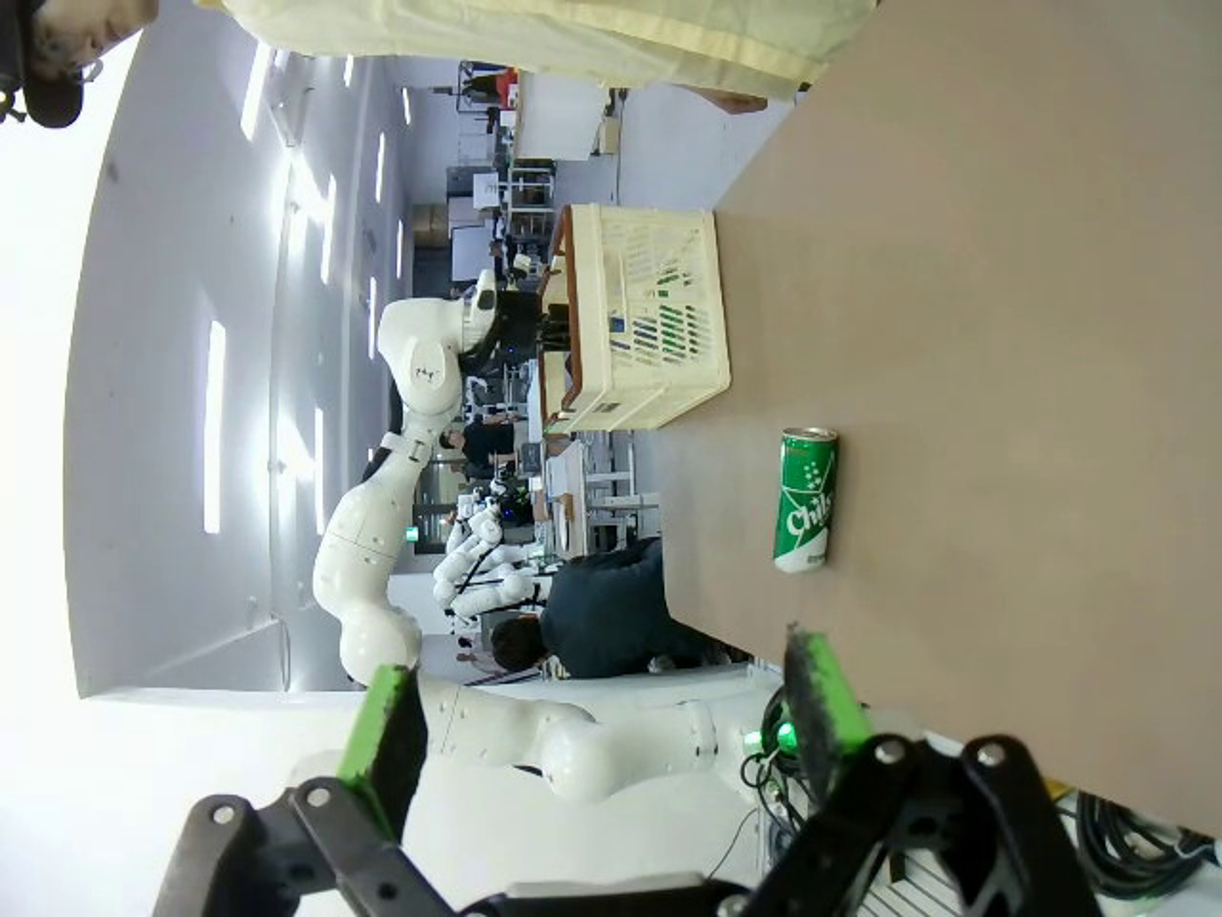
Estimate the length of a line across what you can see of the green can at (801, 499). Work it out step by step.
True span ≈ 4.9 cm
Endpoints: (779, 498), (831, 502)
Span in pixels = √((831 − 779)² + (502 − 498)²) = 52 px
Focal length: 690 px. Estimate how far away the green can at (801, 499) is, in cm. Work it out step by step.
Depth = focal length × true span / span in pixels = 690 × 4.9 / 52 = 65.0 cm
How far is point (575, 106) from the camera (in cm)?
461.3
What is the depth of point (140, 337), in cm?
226.0
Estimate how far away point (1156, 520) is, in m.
0.283
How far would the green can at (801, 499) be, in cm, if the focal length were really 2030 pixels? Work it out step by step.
Depth = focal length × true span / span in pixels = 2030 × 4.9 / 52 = 191.3 cm
